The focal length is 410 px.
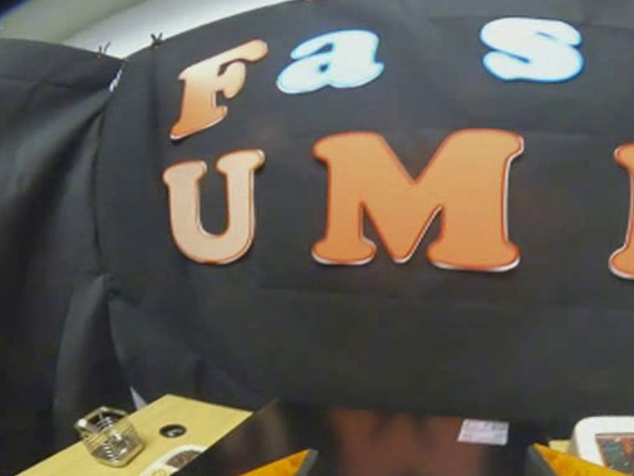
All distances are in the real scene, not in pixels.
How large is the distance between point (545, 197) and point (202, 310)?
78.7 cm

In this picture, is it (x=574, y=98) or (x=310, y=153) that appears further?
(x=310, y=153)

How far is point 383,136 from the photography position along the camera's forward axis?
0.72 meters

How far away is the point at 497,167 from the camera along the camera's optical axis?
630mm

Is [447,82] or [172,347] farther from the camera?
[172,347]

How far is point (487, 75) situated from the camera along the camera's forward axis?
0.64 m

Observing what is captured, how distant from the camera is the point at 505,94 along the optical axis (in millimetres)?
626

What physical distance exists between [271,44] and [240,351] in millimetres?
799

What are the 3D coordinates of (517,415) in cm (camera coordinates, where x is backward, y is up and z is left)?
(-61.7, -36.7, -35.9)

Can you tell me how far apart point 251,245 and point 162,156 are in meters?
0.40

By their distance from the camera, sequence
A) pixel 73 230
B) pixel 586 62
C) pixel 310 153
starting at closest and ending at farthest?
pixel 586 62
pixel 310 153
pixel 73 230

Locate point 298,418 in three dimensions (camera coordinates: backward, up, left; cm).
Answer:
(-46.9, -25.4, 3.3)

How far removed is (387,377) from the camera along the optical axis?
2.424ft

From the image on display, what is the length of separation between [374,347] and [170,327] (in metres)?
0.57

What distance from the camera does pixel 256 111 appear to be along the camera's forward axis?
0.86m

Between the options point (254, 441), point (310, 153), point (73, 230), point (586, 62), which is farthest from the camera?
point (73, 230)

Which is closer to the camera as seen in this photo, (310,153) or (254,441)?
(254,441)

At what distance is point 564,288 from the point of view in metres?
0.58

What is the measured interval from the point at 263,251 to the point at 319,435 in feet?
1.65

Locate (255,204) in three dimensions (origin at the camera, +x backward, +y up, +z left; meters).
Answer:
(-0.856, 0.084, 0.130)

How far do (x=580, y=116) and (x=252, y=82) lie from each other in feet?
2.18

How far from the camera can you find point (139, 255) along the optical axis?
104.5cm

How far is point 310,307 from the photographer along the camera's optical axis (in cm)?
80.9
